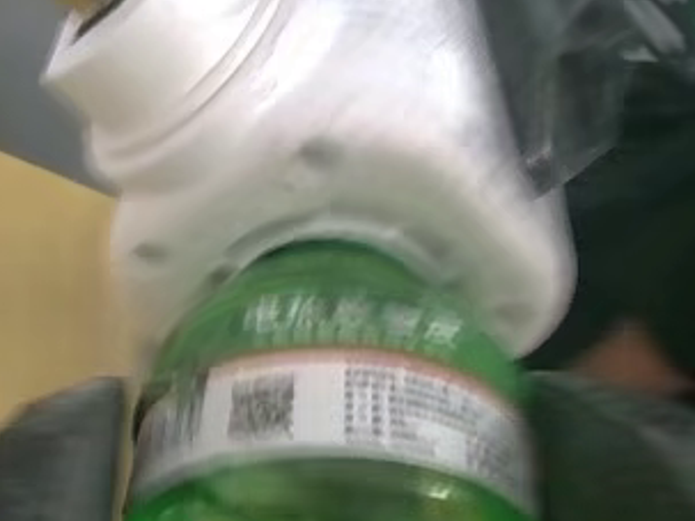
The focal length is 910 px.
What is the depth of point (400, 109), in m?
0.097
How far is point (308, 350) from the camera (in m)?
0.082
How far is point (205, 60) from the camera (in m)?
0.100
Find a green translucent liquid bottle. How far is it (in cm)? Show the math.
Location: (285, 393)
Edges: (136, 453), (528, 453)
Apparent size = 528 - 136 = 392 px
Actual size ~ 3.7 cm
Depth = focal length * actual size / apparent size = 910 * 3.7 / 392 = 8.6 cm
